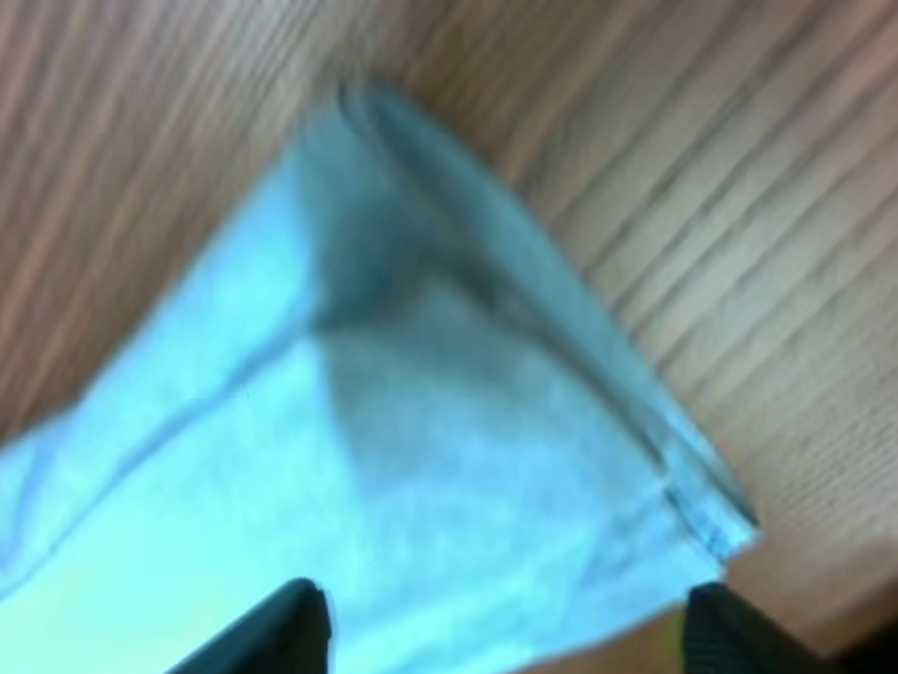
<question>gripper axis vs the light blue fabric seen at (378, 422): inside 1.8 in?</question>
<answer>Yep</answer>
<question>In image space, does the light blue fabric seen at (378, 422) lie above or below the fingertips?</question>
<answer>Above</answer>
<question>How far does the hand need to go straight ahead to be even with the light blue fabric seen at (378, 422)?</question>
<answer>73 mm</answer>
